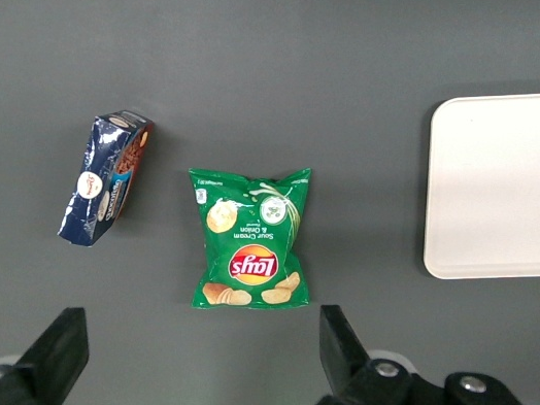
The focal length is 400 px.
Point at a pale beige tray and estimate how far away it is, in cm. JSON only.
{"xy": [491, 205], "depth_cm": 56.5}
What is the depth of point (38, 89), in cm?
53.8
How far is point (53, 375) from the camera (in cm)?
11.3
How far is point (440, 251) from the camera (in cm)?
57.8
